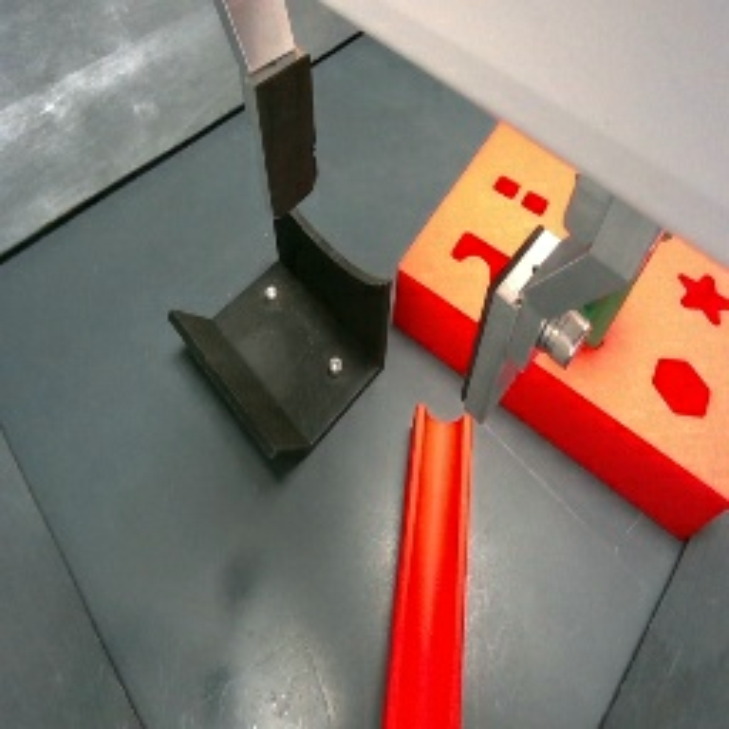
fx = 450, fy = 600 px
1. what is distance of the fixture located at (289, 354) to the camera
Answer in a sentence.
The fixture located at (289, 354) appears at a camera distance of 0.339 m.
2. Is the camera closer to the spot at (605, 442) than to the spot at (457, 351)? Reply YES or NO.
YES
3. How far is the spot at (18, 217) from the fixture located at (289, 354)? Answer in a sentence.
Going straight from the spot at (18, 217) to the fixture located at (289, 354) covers 0.266 m.
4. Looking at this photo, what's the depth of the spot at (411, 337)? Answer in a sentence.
The distance from the camera to the spot at (411, 337) is 0.355 m.
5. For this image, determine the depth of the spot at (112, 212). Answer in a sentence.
From where the picture was taken, the spot at (112, 212) is about 0.416 m away.
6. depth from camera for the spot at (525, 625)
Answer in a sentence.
Along the camera's viewing axis, the spot at (525, 625) is 0.264 m out.
